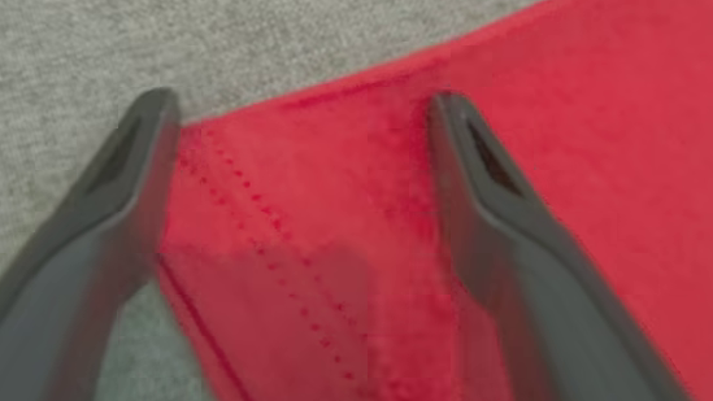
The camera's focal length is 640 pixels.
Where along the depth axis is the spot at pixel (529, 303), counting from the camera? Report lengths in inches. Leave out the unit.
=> 3.0
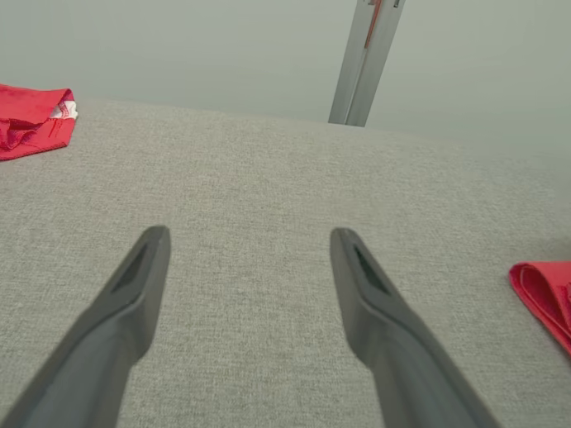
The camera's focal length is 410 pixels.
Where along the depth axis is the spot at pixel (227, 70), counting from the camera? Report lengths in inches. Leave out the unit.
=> 28.9
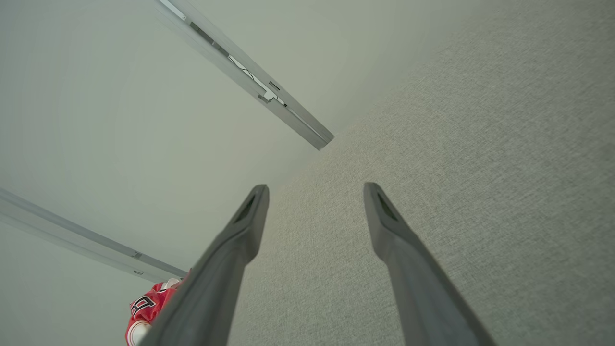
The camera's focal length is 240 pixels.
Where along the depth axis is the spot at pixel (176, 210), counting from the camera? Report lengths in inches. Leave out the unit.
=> 38.0
